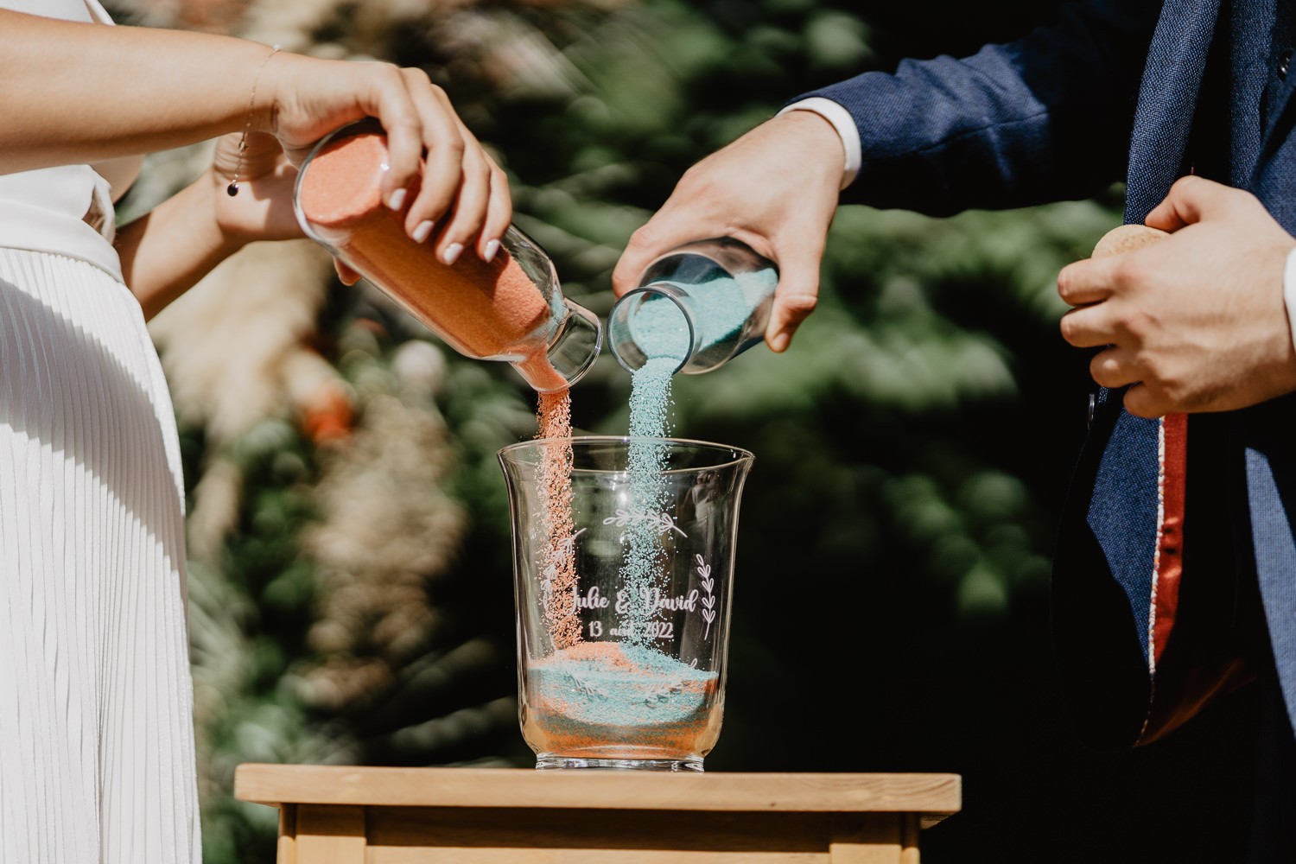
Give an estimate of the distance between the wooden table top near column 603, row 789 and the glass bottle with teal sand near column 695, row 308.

327 millimetres

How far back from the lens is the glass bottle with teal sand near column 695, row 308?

That's 1076 millimetres.

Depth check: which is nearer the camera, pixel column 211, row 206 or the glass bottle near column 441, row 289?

Going with the glass bottle near column 441, row 289.

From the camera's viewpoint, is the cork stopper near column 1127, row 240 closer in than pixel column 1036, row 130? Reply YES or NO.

YES

